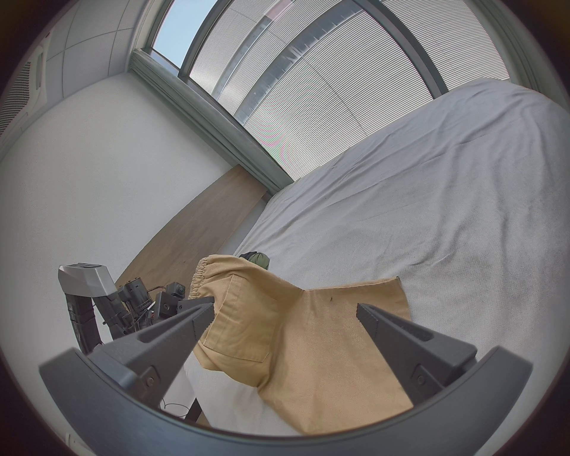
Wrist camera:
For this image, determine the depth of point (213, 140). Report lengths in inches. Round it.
Close to 50 in.

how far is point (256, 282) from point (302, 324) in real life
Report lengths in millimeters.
Straight line: 131 mm.

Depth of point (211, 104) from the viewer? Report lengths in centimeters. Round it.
Maybe 111 cm.

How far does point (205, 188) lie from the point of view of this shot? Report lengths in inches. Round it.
Close to 47 in.

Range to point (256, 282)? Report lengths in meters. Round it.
About 0.27 m.

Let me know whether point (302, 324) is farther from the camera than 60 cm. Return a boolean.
False

